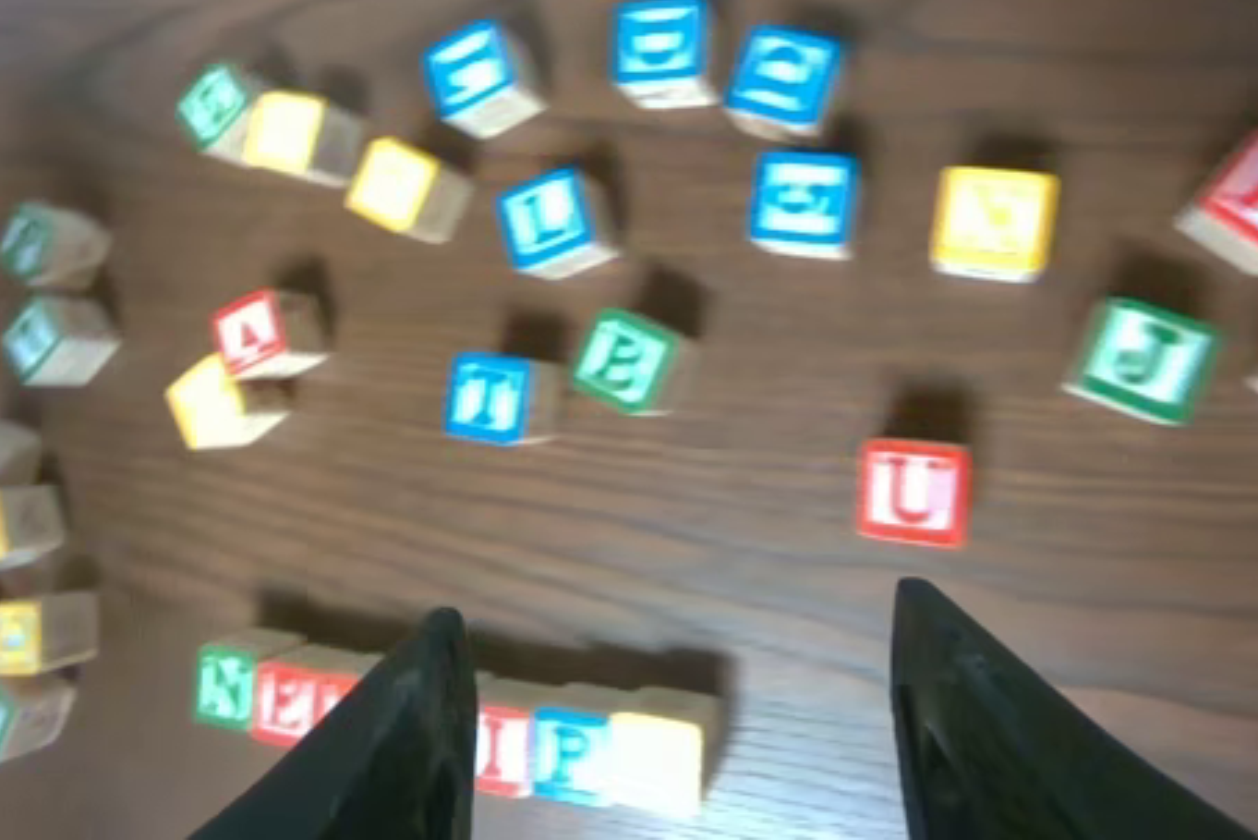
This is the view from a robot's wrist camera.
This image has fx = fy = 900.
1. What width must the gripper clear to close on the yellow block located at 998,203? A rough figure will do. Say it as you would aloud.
three centimetres
